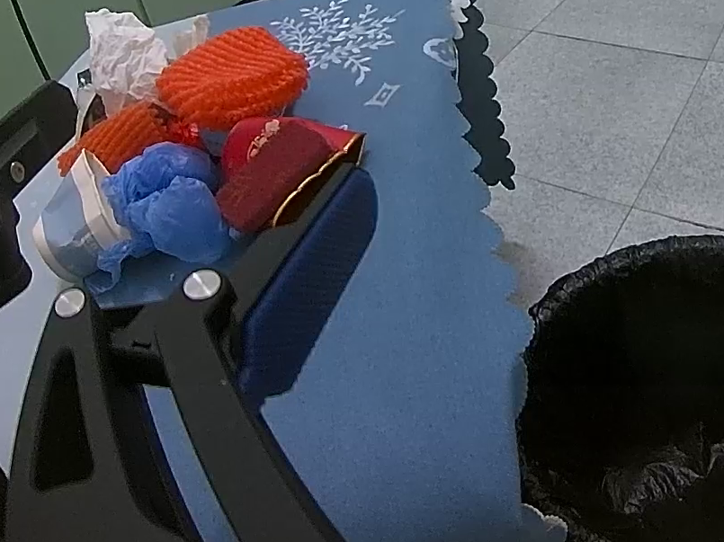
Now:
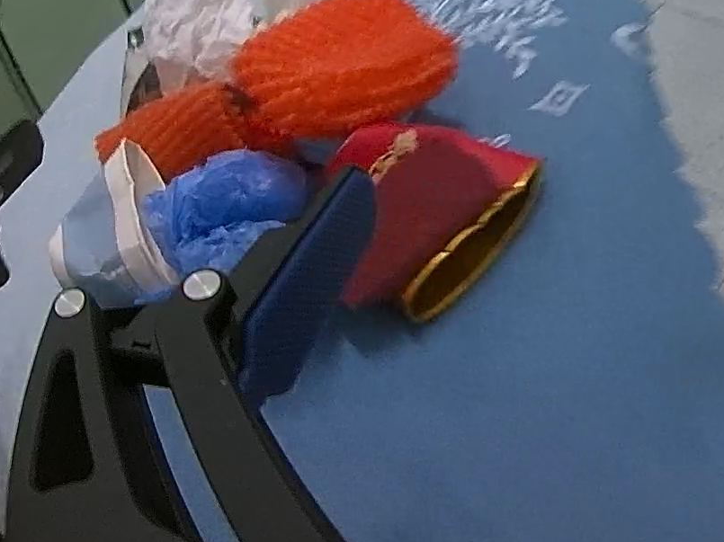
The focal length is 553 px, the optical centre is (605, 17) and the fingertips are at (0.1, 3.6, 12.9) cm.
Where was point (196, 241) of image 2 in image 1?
[140, 201]
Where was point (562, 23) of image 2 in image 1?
[391, 44]
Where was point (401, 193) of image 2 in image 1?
[267, 158]
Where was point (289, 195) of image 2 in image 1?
[201, 168]
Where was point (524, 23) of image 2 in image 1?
[365, 47]
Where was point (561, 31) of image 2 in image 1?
[390, 49]
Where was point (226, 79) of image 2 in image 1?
[151, 99]
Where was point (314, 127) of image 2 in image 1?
[212, 119]
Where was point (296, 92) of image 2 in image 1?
[199, 96]
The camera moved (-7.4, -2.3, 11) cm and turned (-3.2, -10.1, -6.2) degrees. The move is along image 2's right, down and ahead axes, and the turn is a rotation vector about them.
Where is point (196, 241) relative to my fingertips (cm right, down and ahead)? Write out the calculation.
In image 1: (140, 201)
Lens distortion: too large to triangulate
Depth ≈ 14.9 cm
Right of the camera ≈ -15.0 cm
Down from the camera ≈ 8.2 cm
Offset = (right, down, depth) - fingertips = (-15.0, 8.2, 14.9) - (0.1, 3.6, 12.9) = (-15.1, 4.6, 2.0) cm
Would the fingertips close on that exact spot? no
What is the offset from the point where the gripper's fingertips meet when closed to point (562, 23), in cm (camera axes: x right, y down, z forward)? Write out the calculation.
In image 1: (391, 44)
Lens distortion: too large to triangulate
Depth ≈ 37.7 cm
Right of the camera = (x - centre x) × depth / focal length = (562 - 605) × 37.7 / 553 = -2.9 cm
Down from the camera = (y - centre y) × depth / focal length = (23 - 17) × 37.7 / 553 = 0.4 cm
Offset = (right, down, depth) - fingertips = (-2.9, 0.4, 37.7) - (0.1, 3.6, 12.9) = (-3.0, -3.2, 24.8) cm
Would the fingertips close on that exact spot? no
